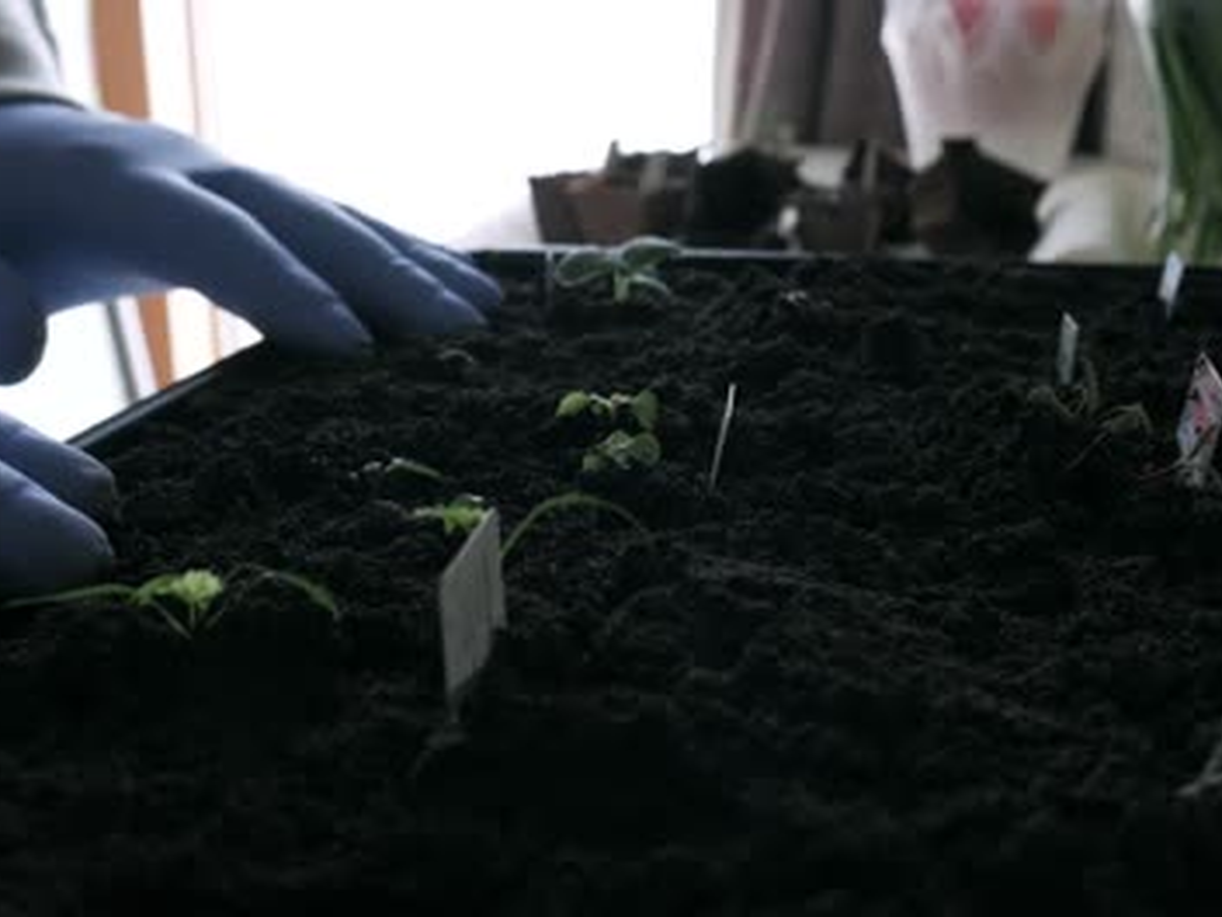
The plant marker stick located at (470, 609) measures 1.5 cm across.
